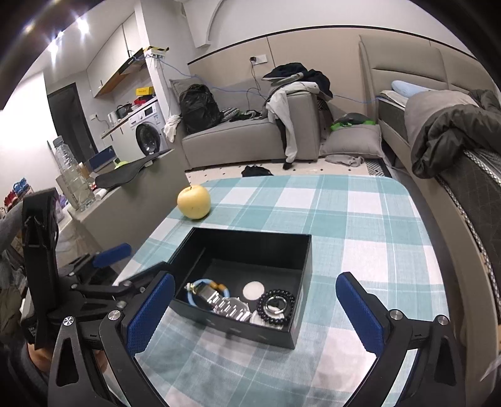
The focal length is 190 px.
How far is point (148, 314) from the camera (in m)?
0.072
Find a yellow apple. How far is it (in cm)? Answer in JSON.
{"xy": [193, 201], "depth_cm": 38.7}
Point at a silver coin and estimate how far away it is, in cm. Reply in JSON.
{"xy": [254, 290], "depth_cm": 25.1}
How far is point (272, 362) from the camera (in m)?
0.170
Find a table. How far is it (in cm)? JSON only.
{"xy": [360, 219], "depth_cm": 31.1}
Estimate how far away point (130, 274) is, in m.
0.329
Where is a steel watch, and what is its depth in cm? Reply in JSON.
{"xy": [228, 305], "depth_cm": 22.0}
